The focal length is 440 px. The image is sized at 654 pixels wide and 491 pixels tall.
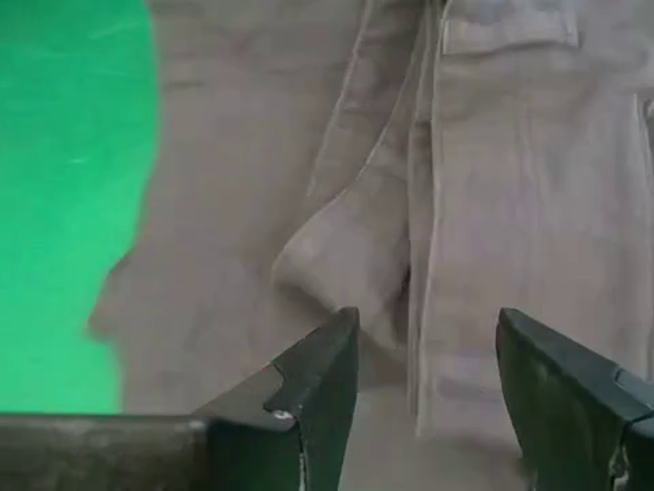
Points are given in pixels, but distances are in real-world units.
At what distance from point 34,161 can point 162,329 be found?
13.1cm

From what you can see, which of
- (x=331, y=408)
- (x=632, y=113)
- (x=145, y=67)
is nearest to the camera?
(x=331, y=408)

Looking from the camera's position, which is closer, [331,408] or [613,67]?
[331,408]

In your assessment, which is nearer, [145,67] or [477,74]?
[477,74]

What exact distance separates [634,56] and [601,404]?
20.2 cm

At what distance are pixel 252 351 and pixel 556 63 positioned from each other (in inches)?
7.67

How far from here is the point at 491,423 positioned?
0.546ft

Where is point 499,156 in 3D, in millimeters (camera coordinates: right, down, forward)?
(77, -40, 189)

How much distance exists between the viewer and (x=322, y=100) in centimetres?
25.4

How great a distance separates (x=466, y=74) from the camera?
7.91 inches

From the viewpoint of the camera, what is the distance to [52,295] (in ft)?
0.79

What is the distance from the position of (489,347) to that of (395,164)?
99 millimetres

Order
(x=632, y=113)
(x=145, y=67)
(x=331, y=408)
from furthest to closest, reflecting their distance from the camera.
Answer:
(x=145, y=67) → (x=632, y=113) → (x=331, y=408)

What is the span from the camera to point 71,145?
0.888 feet

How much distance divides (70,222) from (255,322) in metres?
0.12

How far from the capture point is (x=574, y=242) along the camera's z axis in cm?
17.1

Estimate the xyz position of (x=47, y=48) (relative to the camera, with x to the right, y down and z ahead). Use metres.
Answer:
(-0.175, -0.124, 0.297)

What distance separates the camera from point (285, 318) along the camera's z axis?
0.693 feet

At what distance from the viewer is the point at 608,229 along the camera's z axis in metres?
0.17

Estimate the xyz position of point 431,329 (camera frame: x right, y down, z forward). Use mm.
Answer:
(42, 34, 174)

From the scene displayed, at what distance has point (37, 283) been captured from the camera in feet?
0.80

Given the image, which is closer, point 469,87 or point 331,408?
point 331,408

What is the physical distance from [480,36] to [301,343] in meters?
0.18
